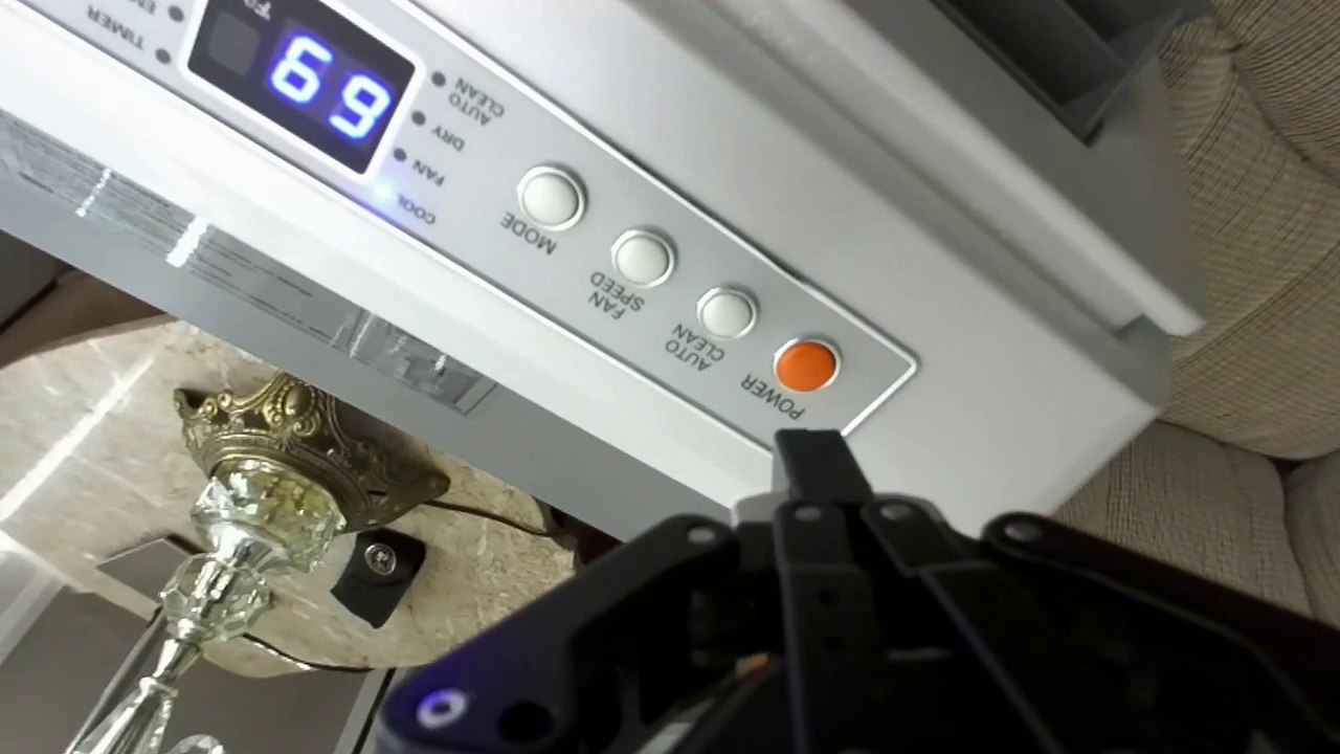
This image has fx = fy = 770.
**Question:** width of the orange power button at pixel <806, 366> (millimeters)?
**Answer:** Roughly 18 mm.

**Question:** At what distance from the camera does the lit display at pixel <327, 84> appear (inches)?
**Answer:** About 6.7 in.

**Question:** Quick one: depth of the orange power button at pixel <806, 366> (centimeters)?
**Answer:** Around 20.7 cm.

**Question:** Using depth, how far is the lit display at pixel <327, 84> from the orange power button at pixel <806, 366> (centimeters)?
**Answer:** Around 13.4 cm.

